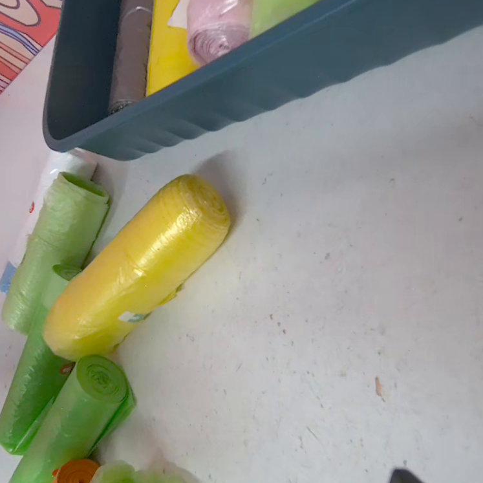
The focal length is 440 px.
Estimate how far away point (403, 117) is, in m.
0.206
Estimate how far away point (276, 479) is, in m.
0.217
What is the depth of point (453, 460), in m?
0.165
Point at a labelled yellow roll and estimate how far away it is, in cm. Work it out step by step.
Position in the image: (165, 242)
Edge pixels: (107, 244), (165, 301)
Size in pixels = sqrt((165 - 107)**2 + (301 - 244)**2) = 81 px
Real size ~ 5.2 cm
Depth = focal length * real size / size in pixels = 440 * 5.2 / 81 = 28.2 cm
